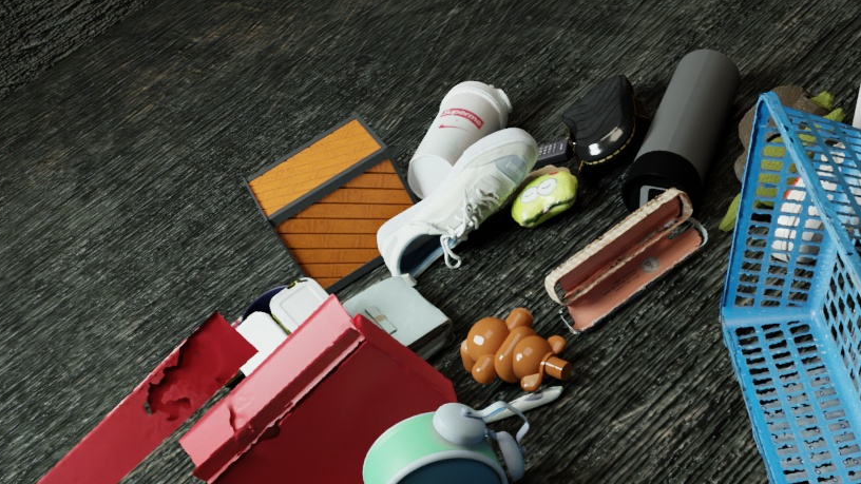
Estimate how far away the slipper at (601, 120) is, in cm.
121.1
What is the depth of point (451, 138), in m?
1.245
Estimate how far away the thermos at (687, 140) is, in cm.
113.8
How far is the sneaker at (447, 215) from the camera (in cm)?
118.0
